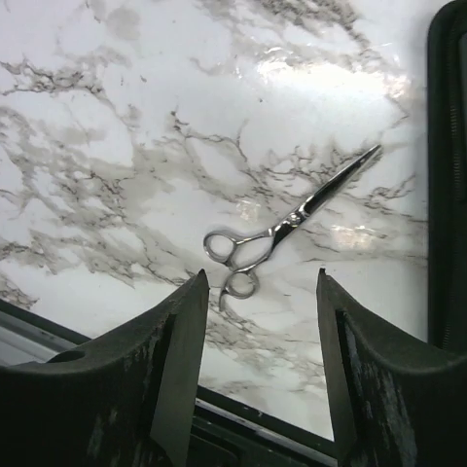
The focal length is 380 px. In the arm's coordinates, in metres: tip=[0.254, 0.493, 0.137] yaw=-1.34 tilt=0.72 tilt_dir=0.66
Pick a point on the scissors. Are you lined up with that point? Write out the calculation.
Scissors: at (310, 204)
Going straight down, the gripper lands at: (328, 227)
Error right in the image ~ -0.012 m
Error up in the image ~ 0.014 m
Image right, in the arm's axes = (cos(yaw), sin(yaw)) = (cos(-1.34), sin(-1.34)) = (0.229, -0.973)
Image up, in the arm's axes = (-sin(yaw), cos(yaw)) = (0.973, 0.229)
Move = error right * image right + error up * image up = -0.012 * (0.229, -0.973) + 0.014 * (0.973, 0.229) = (0.011, 0.015) m
Target = tip + move = (0.254, 0.493) + (0.011, 0.015) = (0.265, 0.508) m
Length of the move = sqrt(0.011**2 + 0.015**2) = 0.019 m
Lined up (within 0.02 m)? 0.019 < 0.02, so yes
